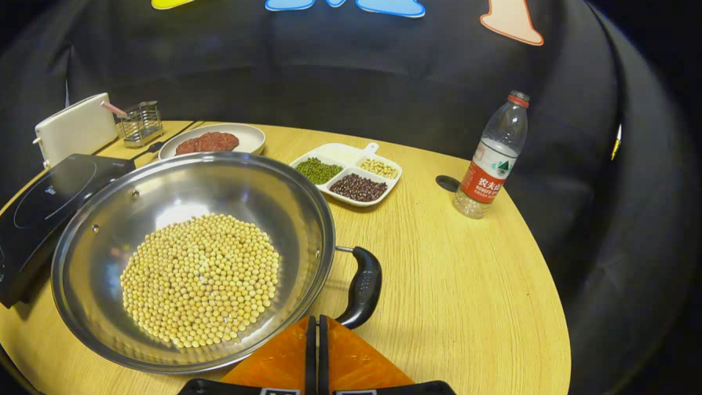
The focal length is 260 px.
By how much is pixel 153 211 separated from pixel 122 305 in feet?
0.444

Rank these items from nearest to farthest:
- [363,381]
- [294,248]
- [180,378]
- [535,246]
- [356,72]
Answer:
[363,381], [180,378], [294,248], [535,246], [356,72]

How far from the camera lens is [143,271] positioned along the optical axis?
18.2cm

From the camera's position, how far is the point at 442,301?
0.232 meters

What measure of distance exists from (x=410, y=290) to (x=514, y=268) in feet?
0.566

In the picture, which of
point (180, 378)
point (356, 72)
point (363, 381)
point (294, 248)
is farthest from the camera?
point (356, 72)

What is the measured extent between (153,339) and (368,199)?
0.315m

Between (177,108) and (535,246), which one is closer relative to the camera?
(535,246)

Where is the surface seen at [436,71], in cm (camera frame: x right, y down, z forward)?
(19.5, -31.5, 47.0)

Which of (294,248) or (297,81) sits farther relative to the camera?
(297,81)

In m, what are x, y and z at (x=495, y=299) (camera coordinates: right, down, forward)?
(0.172, 0.128, 0.238)

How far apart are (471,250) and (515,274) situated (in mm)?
77

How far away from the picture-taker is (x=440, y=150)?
1.918 ft

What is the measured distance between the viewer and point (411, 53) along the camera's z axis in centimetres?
45.3

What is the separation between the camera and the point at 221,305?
179 millimetres

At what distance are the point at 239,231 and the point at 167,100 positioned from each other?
63.2 cm

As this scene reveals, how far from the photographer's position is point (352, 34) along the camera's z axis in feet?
1.441

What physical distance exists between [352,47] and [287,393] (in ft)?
1.965

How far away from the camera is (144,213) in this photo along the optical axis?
0.226 meters

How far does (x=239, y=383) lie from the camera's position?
0.064 m

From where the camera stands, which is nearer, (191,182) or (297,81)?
(191,182)

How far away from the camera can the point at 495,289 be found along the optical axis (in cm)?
25.1

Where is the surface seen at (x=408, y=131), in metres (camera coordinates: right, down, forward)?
(0.138, -0.176, 0.568)
